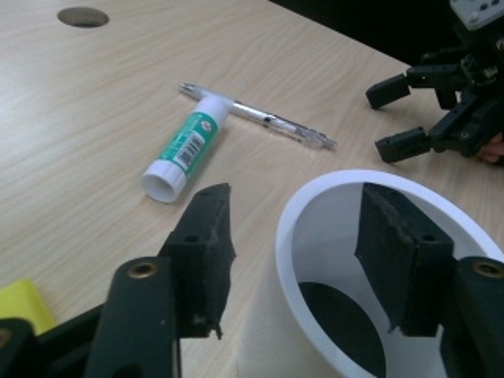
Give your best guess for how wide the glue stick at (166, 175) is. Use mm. 23 millimetres
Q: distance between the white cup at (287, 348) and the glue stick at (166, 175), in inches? 5.4 inches
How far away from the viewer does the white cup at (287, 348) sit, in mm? 105 millimetres
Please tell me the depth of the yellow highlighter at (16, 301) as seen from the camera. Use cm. 15.5 centimetres
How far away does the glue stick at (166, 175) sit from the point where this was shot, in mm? 209 millimetres
